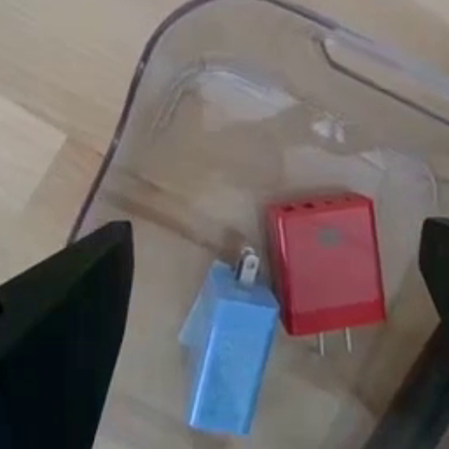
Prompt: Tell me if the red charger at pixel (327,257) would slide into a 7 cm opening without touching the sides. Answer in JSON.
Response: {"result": true}

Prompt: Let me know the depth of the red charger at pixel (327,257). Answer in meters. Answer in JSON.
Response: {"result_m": 0.25}

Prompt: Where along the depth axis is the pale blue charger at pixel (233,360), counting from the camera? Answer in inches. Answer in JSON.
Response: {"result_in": 9}

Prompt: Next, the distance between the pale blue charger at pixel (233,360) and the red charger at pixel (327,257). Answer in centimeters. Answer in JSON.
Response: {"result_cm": 6}

